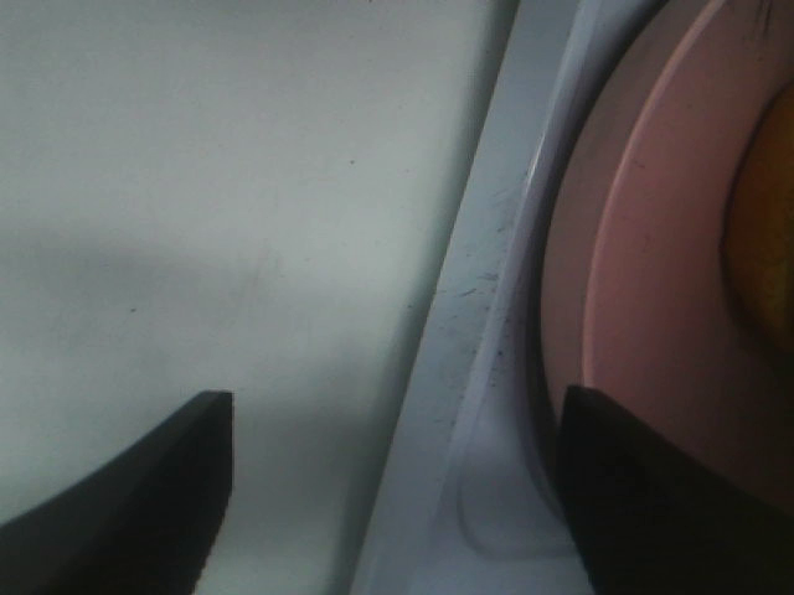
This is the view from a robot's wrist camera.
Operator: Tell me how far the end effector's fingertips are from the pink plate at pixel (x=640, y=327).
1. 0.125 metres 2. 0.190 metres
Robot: 1. 0.125 metres
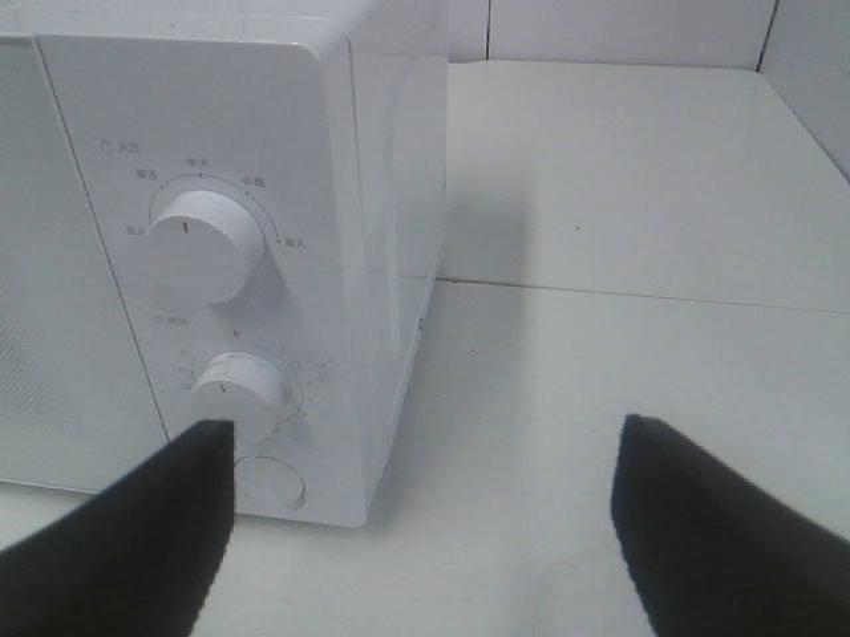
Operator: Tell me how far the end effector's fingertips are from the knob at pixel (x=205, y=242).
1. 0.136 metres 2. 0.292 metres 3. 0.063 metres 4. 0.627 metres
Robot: 1. 0.136 metres
